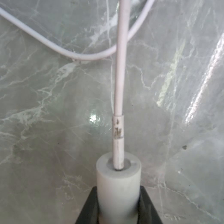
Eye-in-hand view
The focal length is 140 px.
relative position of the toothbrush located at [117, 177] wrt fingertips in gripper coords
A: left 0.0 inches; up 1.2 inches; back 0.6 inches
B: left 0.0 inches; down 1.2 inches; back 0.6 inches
A
